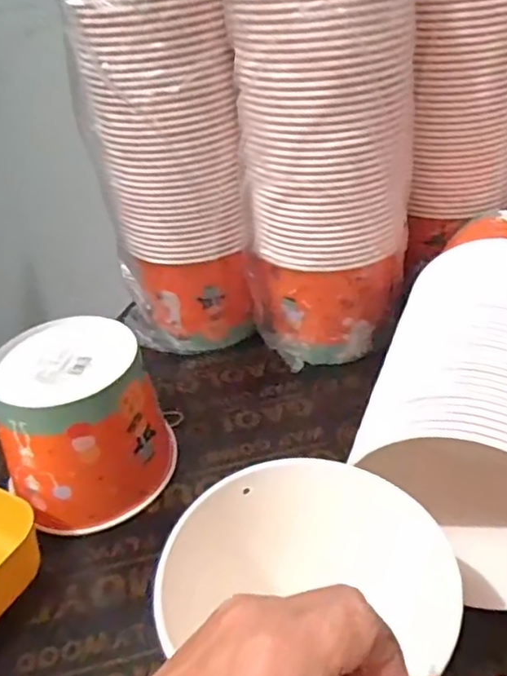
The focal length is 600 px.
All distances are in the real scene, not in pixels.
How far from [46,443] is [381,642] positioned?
34.3cm

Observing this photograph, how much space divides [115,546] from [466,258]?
0.409 m

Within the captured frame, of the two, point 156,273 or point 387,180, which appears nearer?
point 387,180

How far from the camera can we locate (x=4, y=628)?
18.69 inches

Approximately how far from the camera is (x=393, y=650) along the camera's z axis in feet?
0.800

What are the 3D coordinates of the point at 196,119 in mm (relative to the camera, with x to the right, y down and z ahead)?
(-57, -220, 599)

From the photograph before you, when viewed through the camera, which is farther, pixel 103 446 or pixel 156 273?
pixel 156 273

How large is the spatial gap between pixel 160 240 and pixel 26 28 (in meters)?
0.732

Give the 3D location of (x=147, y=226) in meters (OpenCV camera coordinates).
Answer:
(-0.117, -0.124, 0.659)

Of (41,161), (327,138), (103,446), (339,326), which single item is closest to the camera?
(103,446)

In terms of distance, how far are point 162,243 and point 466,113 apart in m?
0.358

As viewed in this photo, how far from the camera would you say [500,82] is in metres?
0.626

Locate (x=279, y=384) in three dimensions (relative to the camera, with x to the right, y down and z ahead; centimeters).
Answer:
(3.1, 5.3, 69.3)

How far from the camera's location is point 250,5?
0.508 metres

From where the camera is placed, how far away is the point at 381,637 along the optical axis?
0.781ft

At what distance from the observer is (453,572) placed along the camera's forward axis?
12.62 inches

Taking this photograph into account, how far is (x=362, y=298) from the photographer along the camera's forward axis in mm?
660

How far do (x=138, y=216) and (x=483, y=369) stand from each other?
400mm

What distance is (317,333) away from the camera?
0.683m

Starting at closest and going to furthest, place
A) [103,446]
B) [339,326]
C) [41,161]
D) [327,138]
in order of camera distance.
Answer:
1. [103,446]
2. [327,138]
3. [339,326]
4. [41,161]

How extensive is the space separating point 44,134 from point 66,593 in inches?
41.21

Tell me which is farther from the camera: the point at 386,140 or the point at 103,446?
the point at 386,140

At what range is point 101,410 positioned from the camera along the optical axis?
498mm
